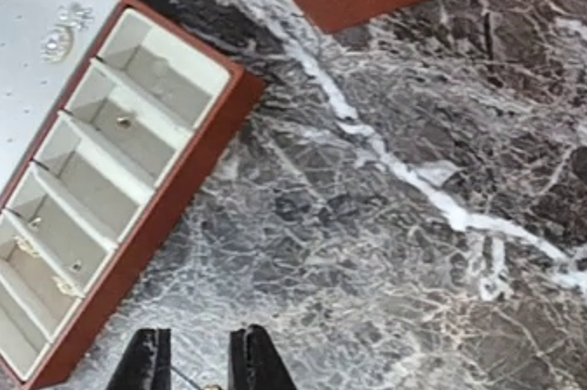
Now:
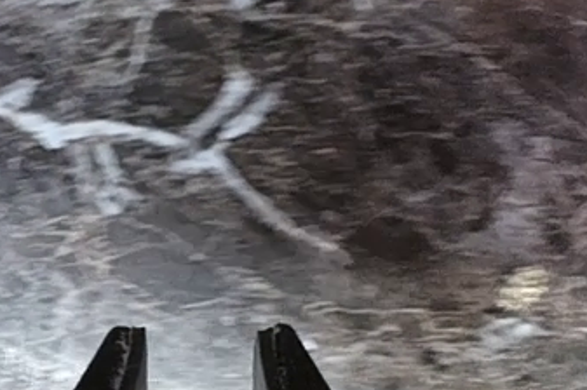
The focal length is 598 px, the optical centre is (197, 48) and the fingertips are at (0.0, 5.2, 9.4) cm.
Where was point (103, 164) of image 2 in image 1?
[492, 256]
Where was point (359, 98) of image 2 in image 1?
out of view
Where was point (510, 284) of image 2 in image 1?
out of view
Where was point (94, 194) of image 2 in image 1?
[475, 278]
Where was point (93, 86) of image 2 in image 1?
[506, 188]
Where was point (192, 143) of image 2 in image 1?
[572, 262]
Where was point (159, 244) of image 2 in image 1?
[512, 335]
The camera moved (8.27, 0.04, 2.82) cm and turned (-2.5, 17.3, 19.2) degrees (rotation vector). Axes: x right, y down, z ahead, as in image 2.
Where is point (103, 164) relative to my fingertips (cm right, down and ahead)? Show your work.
Same point in image 1: (492, 256)
Lens distortion: too large to triangulate
Estimated depth ≈ 16.4 cm
Right of the camera = (x − centre x) × depth / focal length = (103 − 197) × 16.4 / 598 = -2.6 cm
Down from the camera = (y − centre y) × depth / focal length = (164 − 48) × 16.4 / 598 = 3.2 cm
Offset = (right, down, depth) − fingertips = (-2.6, 3.2, 16.4) − (0.0, 5.2, 9.4) = (-2.6, -2.0, 7.0) cm
Between the fingers? no
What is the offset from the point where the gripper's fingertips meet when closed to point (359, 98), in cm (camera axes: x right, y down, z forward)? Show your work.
Same point in image 1: out of view, so can't triangulate
Estimated depth ≈ 15.0 cm
Right of the camera = (x − centre x) × depth / focal length = (359 − 197) × 15.0 / 598 = 4.1 cm
Down from the camera = (y − centre y) × depth / focal length = (98 − 48) × 15.0 / 598 = 1.3 cm
Offset = (right, down, depth) − fingertips = (4.1, 1.3, 15.0) − (0.0, 5.2, 9.4) = (4.1, -3.9, 5.6) cm
Between the fingers? no
